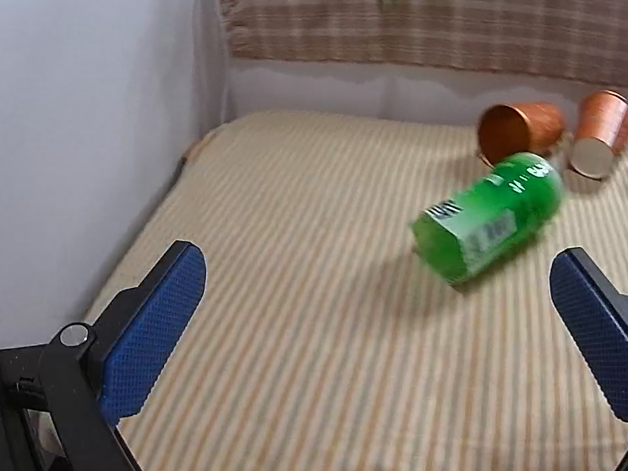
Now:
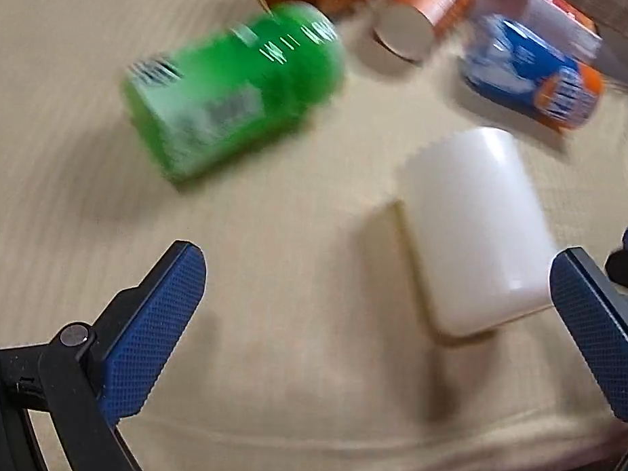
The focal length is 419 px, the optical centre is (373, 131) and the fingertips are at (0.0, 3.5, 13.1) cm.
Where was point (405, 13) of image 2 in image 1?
[589, 145]
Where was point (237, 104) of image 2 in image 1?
[502, 224]
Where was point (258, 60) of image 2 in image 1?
[508, 192]
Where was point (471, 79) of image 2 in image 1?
out of view
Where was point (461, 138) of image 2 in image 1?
out of view
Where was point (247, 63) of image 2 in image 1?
[501, 195]
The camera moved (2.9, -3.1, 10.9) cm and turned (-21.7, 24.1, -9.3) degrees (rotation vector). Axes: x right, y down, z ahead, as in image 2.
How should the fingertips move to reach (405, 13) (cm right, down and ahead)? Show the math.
Same point in image 1: (589, 145)
Lens distortion: too large to triangulate
Depth ≈ 32.5 cm
Right of the camera ≈ 2.5 cm
Down from the camera ≈ -9.4 cm
Offset = (right, down, depth) − fingertips = (2.5, -9.4, 32.5) − (0.0, 3.5, 13.1) = (2.5, -12.9, 19.4) cm
Between the fingers? no
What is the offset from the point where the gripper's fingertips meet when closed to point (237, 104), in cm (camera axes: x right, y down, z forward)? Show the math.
Same point in image 1: (502, 224)
Lens distortion: too large to triangulate
Depth ≈ 20.0 cm
Right of the camera ≈ -6.8 cm
Down from the camera ≈ -1.3 cm
Offset = (right, down, depth) − fingertips = (-6.8, -1.3, 20.0) − (0.0, 3.5, 13.1) = (-6.8, -4.8, 6.9) cm
Between the fingers? no
